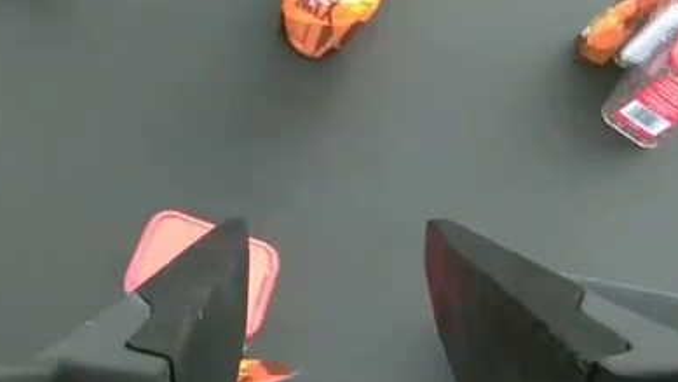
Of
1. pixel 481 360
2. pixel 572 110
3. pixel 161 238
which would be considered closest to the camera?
pixel 481 360

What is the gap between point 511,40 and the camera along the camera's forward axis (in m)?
0.49

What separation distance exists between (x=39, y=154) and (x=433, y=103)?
28.6cm

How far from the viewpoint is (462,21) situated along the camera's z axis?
1.599ft

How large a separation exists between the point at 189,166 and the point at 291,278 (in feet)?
0.33

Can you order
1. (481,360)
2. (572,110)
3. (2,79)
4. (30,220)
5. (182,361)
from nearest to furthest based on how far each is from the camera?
(182,361) → (481,360) → (30,220) → (2,79) → (572,110)

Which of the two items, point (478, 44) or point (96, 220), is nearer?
point (96, 220)

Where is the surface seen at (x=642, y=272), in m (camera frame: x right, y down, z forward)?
(0.212, 0.057, 0.427)

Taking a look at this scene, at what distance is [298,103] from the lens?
41.5 cm

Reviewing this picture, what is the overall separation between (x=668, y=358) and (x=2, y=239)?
354 mm

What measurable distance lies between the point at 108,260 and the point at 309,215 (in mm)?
131

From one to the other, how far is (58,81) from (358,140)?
0.22 m

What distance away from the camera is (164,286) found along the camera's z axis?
7.5 centimetres

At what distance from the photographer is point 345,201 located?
394 millimetres

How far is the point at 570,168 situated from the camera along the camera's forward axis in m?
0.45

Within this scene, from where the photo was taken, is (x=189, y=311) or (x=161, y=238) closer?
(x=189, y=311)

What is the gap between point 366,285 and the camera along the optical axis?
0.38 metres

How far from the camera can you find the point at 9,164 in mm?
345

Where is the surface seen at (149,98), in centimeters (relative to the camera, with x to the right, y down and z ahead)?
(-13.4, -6.5, 38.8)

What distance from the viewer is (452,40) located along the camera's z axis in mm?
475

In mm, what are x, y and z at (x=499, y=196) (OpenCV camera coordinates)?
(114, 3, 425)

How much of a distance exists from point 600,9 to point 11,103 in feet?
1.65
